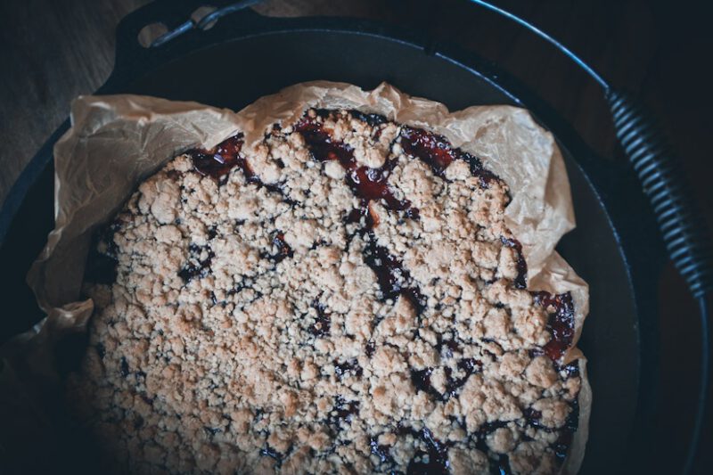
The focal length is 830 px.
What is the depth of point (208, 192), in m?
0.42
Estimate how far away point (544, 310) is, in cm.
42.2
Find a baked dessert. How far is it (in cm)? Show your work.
Pixel: (324, 315)
Endpoints: (86, 290), (574, 330)
Span in the image = sqrt((574 - 86)^2 + (330 - 290)^2) = 490 px
Real span: about 24.5 cm
Depth = focal length * real span / span in the image = 830 * 24.5 / 490 = 41.5 cm
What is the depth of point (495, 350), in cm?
41.7
